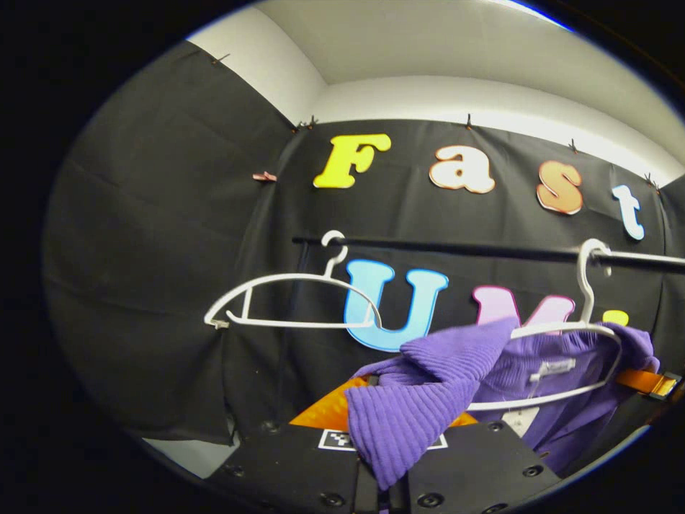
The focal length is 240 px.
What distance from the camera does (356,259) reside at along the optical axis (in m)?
0.773

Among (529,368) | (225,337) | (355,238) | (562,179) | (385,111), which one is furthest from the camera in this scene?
(385,111)

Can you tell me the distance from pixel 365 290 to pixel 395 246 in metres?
0.439

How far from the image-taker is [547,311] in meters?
0.467

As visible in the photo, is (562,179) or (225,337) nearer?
(562,179)

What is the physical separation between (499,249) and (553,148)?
0.970 m

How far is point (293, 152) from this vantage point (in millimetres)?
1085

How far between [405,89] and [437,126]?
1315 millimetres

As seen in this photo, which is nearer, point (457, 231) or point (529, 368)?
point (529, 368)

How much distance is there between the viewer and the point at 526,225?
22.17 inches

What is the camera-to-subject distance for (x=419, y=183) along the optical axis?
75.0 centimetres

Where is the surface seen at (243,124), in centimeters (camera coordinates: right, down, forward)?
(-50.1, -69.8, 84.5)

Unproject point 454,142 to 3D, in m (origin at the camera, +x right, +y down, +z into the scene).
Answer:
(0.434, -0.545, 0.754)

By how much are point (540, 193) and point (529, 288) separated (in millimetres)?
398

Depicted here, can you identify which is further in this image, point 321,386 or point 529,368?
point 321,386

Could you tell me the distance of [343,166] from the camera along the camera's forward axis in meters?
0.900

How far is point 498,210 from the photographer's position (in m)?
0.616

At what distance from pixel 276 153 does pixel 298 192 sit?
34.8 centimetres

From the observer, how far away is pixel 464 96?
126.1cm

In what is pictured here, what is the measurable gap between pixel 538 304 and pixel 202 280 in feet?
3.749

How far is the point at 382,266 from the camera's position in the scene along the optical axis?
0.721 metres

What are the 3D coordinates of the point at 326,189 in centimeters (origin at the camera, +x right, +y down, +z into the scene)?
(-7.2, -31.1, 90.1)

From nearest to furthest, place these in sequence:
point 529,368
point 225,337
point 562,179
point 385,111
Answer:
point 529,368 < point 562,179 < point 225,337 < point 385,111
